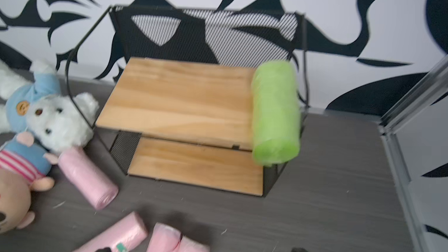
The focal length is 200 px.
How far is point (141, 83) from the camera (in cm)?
33.2
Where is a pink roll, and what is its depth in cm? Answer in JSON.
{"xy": [96, 187], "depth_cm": 37.6}
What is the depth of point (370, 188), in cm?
39.5
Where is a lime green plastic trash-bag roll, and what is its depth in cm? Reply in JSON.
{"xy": [276, 116], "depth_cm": 22.3}
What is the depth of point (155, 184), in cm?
41.8
